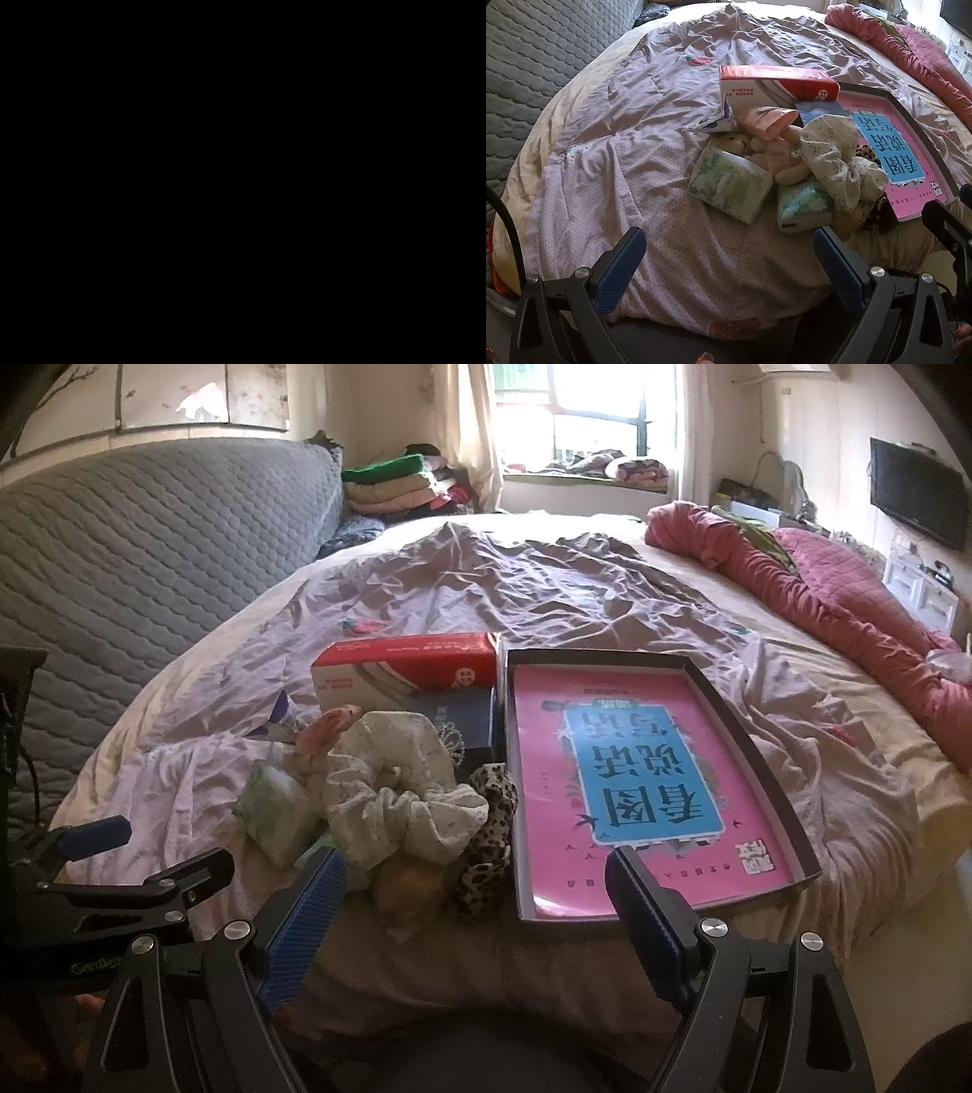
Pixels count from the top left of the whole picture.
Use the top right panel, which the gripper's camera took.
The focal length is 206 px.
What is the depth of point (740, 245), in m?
0.195
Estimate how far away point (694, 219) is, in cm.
20.9
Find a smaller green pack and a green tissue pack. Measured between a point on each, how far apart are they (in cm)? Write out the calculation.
Smaller green pack: pixel (803, 208), depth ≈ 17.9 cm
Green tissue pack: pixel (730, 185), depth ≈ 20.3 cm
Gap across the image ≈ 7.1 cm
Depth gap = 20.3 − 17.9 = 2.4 cm
Total distance = √(gap across the image² + depth gap²) = √(7.1² + 2.4²) = 7.5 cm
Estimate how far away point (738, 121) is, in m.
0.254
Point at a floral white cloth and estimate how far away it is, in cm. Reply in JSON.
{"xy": [837, 153], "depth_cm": 16.5}
